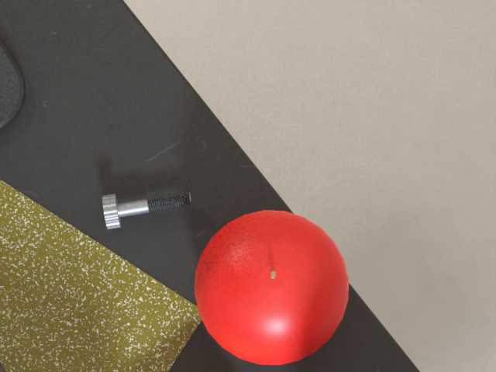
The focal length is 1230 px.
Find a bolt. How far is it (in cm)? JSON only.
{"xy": [137, 207], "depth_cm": 68.9}
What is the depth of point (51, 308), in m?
0.689
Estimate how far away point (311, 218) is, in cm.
157.0
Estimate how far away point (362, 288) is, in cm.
155.0
